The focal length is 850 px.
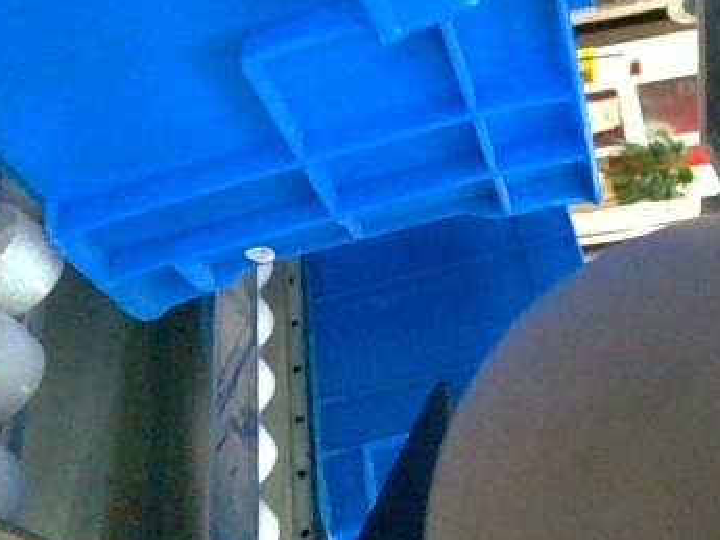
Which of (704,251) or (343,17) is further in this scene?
(343,17)

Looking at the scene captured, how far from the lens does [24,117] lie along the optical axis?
0.23m

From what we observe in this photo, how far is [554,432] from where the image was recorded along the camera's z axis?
0.227 feet

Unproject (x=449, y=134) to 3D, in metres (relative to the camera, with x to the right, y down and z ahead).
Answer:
(0.027, -0.040, 0.246)

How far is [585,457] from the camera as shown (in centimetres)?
6.8

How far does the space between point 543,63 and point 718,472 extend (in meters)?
0.17

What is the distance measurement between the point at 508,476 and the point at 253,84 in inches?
6.30

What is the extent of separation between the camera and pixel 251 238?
26.8 cm

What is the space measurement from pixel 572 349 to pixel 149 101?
0.585ft

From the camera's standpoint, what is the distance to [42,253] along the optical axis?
0.29 meters

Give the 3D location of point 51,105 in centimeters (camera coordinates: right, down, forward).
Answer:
(-8.1, -4.4, 22.6)

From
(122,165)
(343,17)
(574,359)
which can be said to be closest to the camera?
(574,359)

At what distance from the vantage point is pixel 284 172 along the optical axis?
0.792ft

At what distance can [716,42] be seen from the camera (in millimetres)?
1184

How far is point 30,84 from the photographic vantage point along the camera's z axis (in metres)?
0.22

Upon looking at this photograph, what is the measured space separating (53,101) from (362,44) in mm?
83

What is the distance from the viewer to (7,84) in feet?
0.72

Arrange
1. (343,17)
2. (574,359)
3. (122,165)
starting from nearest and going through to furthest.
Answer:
(574,359)
(343,17)
(122,165)

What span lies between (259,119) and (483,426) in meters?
0.17

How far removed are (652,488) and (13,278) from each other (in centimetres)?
26.9

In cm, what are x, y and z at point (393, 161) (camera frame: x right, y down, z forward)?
(1.0, -3.3, 25.4)

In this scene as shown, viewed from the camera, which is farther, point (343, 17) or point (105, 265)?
point (105, 265)

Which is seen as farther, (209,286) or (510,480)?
(209,286)
